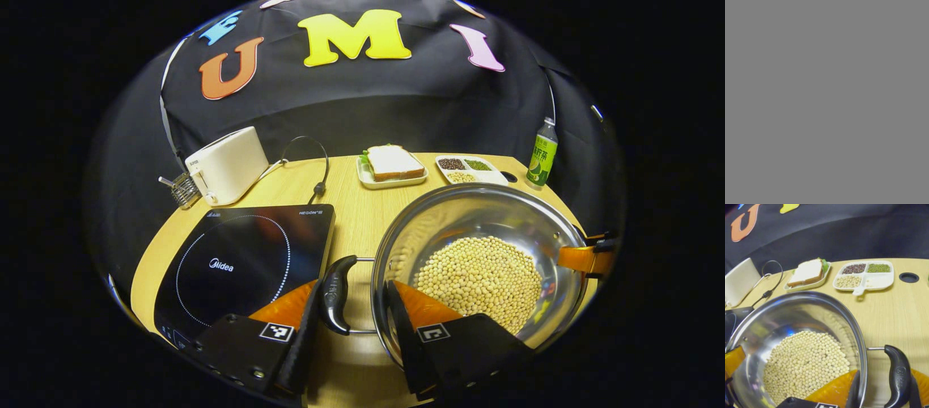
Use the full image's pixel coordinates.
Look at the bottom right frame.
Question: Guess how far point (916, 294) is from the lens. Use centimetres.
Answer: 26 centimetres.

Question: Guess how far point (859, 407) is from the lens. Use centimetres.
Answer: 7 centimetres.

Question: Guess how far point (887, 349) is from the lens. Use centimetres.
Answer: 12 centimetres.

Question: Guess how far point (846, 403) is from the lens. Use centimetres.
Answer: 7 centimetres.

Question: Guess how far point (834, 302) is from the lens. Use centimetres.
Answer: 19 centimetres.

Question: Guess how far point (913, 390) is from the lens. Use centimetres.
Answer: 7 centimetres.

